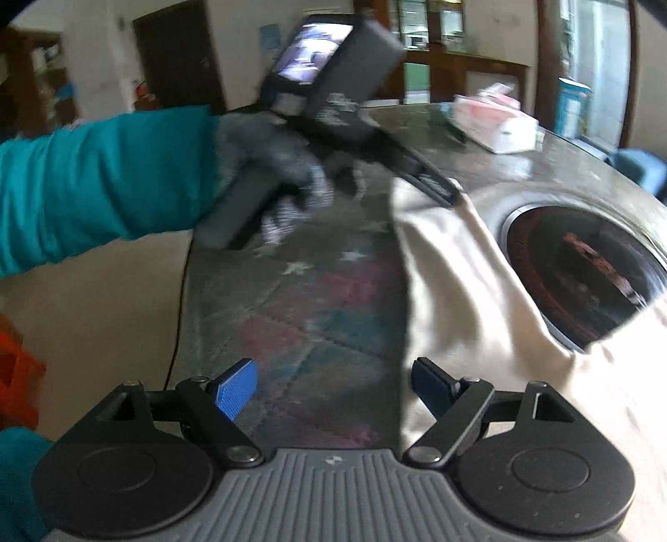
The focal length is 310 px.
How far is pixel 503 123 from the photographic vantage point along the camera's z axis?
1.142ft

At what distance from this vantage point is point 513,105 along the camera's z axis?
450mm

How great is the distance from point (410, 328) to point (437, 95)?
9.483 feet

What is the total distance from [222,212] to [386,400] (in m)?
0.14

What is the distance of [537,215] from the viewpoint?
263 mm

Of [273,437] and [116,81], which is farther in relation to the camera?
[116,81]

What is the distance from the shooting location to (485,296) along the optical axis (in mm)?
188

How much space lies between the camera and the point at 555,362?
0.14 meters

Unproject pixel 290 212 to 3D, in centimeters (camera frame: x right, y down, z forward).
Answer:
(-2.8, -4.6, 18.1)

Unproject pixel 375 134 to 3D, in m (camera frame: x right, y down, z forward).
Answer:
(0.022, -0.086, 0.156)

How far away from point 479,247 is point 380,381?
0.455ft

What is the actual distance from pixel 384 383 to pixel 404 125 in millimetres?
469

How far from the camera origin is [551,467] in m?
0.04

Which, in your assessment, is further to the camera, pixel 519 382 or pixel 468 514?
pixel 519 382

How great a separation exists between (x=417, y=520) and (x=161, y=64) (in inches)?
187.81

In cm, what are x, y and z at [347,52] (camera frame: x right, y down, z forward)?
(0.5, -11.0, 11.3)

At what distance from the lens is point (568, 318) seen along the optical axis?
0.567 feet

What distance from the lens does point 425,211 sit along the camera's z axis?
0.26 m

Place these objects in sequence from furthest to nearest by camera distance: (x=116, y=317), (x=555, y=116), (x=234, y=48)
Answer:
(x=234, y=48), (x=555, y=116), (x=116, y=317)

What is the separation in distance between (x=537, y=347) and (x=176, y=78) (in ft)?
15.44

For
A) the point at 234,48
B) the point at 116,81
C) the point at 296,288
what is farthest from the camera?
the point at 234,48

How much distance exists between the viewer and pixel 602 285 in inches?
7.42

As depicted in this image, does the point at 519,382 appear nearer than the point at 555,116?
Yes
